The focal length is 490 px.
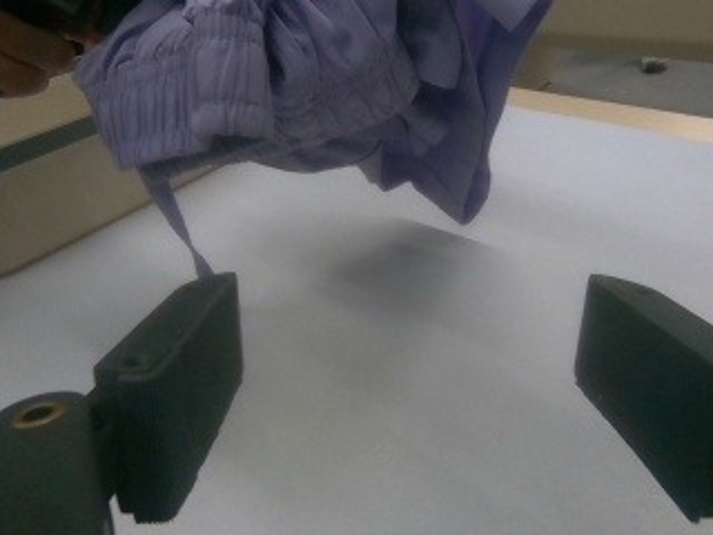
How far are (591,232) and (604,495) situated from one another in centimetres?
18.9

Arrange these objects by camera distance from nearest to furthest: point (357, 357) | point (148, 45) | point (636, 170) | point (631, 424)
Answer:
point (631, 424)
point (148, 45)
point (357, 357)
point (636, 170)

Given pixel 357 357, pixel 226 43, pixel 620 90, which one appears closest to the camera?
pixel 226 43

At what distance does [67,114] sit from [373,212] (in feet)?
1.19

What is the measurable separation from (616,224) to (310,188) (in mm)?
241

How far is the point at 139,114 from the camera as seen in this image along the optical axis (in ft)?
0.61

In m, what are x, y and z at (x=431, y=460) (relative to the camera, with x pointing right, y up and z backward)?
(0.034, -0.087, -0.218)

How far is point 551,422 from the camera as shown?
0.739 ft

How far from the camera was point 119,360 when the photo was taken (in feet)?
0.23

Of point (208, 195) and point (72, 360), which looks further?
point (208, 195)

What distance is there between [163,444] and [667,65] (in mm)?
2756

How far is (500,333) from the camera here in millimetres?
272

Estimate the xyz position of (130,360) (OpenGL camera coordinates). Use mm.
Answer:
(-32, -13, -70)

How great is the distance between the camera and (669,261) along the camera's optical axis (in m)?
0.30

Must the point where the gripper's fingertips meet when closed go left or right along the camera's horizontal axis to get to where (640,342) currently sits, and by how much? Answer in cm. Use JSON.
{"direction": "right", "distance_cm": 3.6}

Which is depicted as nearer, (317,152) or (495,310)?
(317,152)

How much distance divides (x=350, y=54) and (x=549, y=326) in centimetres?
18.5

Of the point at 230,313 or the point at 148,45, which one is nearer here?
the point at 230,313

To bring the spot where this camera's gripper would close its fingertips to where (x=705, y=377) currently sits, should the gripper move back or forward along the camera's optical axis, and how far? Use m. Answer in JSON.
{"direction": "back", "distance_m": 0.046}

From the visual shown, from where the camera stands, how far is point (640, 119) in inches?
19.59

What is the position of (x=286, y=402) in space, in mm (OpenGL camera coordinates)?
(-36, -70, -253)

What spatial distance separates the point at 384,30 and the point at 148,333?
138 millimetres

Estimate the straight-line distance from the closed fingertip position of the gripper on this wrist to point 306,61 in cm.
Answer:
9.9

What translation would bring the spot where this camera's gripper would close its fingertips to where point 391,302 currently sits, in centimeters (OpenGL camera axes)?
(1.1, -1.5, -19.0)

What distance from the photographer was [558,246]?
32.4 cm

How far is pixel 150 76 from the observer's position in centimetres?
17.9

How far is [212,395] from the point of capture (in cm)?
8.5
